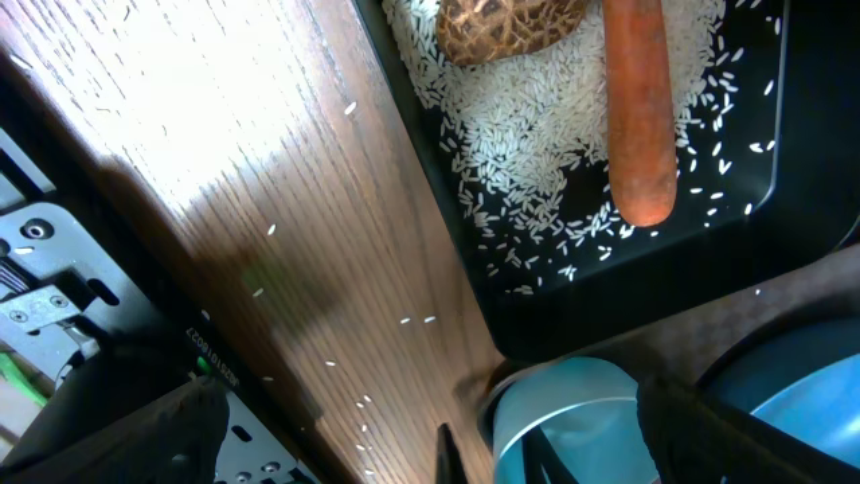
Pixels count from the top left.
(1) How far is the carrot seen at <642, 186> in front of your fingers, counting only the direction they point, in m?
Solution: The carrot seen at <642, 186> is 0.115m ahead.
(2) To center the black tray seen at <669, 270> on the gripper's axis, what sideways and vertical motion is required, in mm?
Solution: Move 133mm right and 49mm down.
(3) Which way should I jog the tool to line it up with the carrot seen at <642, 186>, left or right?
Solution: Right, judging by the image.
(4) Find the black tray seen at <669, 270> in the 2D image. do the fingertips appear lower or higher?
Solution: The fingertips are lower in the 2D image.
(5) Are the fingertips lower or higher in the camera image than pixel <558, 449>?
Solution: The fingertips are higher in the camera image.
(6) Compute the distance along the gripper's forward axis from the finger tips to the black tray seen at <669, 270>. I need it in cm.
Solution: 14.1cm or so.
